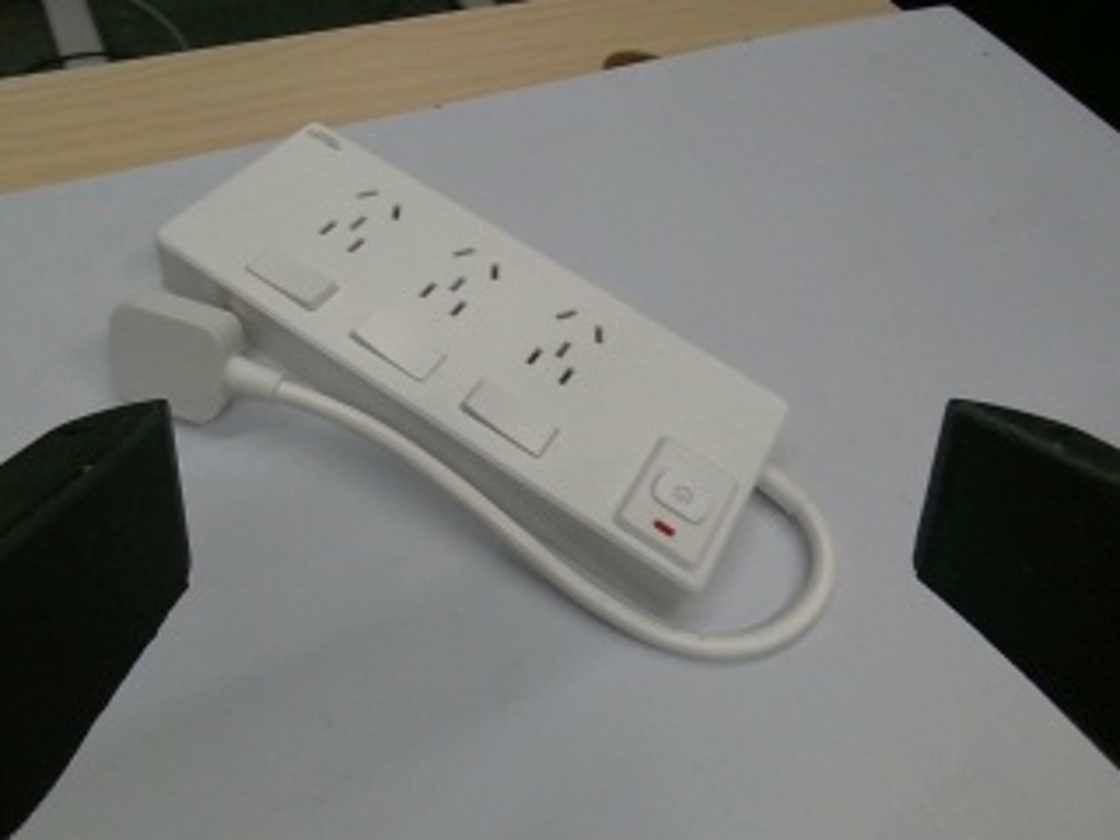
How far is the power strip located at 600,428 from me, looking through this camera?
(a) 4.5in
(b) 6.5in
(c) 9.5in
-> c
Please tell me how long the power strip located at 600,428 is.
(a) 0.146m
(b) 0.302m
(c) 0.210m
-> c
